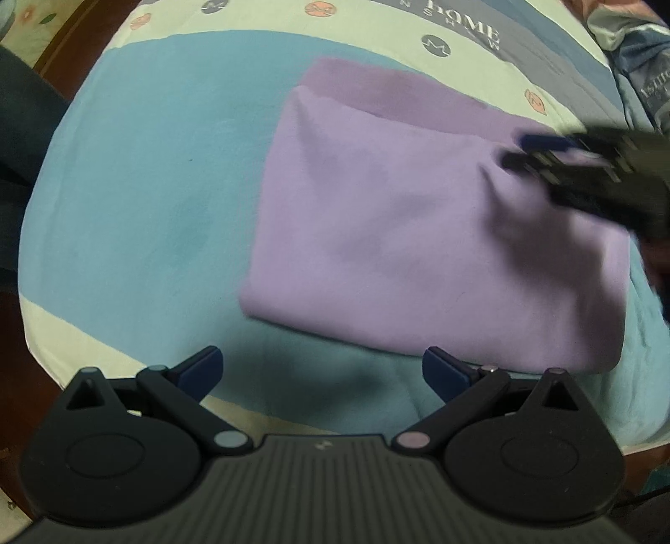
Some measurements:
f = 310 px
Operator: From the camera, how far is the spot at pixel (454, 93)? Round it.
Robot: approx. 26 centimetres
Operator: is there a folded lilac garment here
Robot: yep
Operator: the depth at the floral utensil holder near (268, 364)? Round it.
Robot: not in frame
